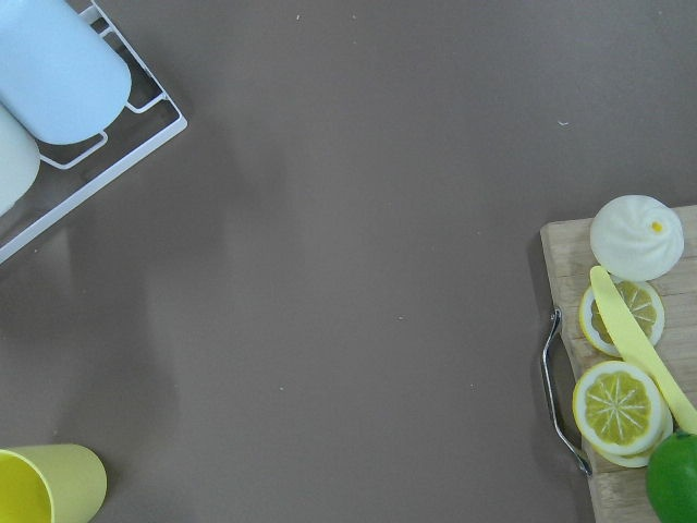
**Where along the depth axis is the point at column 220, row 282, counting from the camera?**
38.2 centimeters

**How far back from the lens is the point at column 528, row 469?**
35.1 centimeters

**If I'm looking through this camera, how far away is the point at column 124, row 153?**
40.1 centimeters

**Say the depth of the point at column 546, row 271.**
37.6 centimeters

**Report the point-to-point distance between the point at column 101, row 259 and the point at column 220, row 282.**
9.4 centimeters

